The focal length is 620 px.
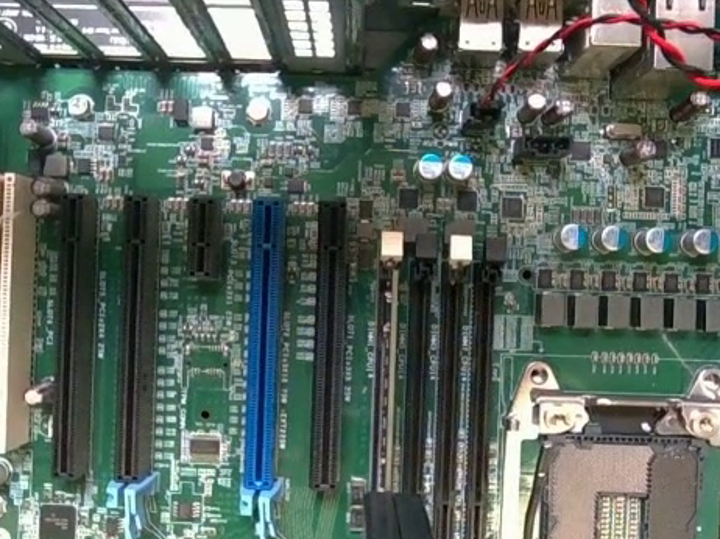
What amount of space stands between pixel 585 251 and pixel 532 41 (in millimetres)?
68

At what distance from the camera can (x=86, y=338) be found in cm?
19.5

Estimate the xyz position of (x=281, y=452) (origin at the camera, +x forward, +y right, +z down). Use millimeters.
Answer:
(197, -26, 60)

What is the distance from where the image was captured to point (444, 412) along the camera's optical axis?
0.643 feet

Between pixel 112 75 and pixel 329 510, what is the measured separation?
0.522 feet

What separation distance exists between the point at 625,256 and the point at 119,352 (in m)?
0.17

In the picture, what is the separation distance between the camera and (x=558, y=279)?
200 millimetres

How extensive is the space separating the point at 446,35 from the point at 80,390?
16.4cm

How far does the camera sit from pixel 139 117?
200 millimetres

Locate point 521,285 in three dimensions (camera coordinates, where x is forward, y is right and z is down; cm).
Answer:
(20.0, 5.2, 0.5)

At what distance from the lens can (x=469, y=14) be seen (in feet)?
0.61

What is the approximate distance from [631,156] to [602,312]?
0.05m

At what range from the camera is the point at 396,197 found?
0.20 meters

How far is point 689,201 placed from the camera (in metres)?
0.20

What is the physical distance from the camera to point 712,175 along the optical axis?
0.20 metres

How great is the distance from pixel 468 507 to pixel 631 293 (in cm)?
8.7

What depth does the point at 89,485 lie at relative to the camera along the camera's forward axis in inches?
7.72

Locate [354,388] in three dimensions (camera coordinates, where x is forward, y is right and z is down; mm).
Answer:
(198, -2, 39)
